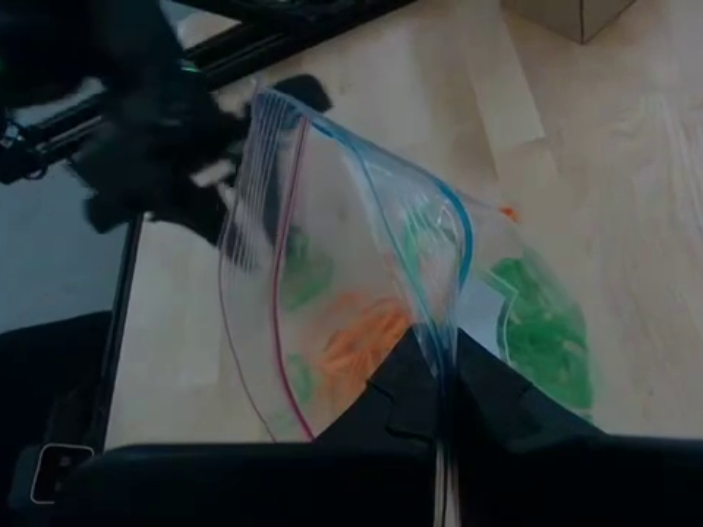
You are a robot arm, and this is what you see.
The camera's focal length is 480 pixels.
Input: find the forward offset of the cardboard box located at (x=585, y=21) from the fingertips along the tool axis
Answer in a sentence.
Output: Depth-wise, along the approach, the cardboard box lies in front of the fingers by 0.323 metres.
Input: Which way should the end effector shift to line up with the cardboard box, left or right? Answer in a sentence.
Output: From the hand's current position, the cardboard box is to the right.
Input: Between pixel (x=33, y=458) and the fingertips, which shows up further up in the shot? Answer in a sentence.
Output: In the shot, the fingertips appear further up.
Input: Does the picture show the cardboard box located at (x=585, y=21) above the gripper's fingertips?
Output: Yes.
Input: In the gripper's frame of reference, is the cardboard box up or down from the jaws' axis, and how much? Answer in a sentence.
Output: In the gripper's frame, the cardboard box sits relative to its pointing line, up or down, at 0.107 metres up.
